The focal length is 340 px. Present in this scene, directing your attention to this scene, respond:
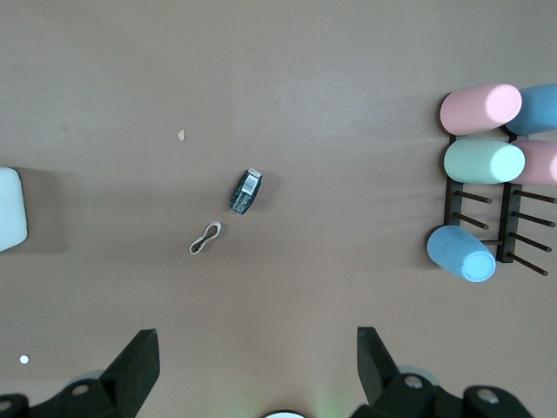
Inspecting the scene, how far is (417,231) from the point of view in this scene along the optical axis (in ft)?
2.06

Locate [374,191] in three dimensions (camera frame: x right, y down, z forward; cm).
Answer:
(17.1, -3.5, 61.4)

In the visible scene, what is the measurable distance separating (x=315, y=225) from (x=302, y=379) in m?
0.33

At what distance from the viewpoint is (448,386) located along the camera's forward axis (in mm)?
699

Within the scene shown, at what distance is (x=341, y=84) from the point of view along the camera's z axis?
0.58m

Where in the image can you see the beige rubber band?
(205,239)

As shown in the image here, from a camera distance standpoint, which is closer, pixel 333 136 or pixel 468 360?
pixel 333 136

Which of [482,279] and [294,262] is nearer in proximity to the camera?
[482,279]

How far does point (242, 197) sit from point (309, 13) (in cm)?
32.4

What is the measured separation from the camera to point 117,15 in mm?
555

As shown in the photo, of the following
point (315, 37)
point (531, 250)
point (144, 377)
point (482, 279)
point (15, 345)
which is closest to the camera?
point (144, 377)

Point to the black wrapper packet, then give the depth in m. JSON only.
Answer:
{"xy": [246, 191], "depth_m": 0.556}

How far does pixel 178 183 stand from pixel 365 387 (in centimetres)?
54.4

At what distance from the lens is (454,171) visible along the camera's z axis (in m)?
0.57

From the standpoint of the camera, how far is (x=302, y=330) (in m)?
0.67

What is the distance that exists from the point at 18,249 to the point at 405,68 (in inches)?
30.84

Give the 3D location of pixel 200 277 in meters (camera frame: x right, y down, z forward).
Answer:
(-0.155, 0.130, 0.651)

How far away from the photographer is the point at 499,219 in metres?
0.62

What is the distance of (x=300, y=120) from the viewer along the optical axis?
0.59m
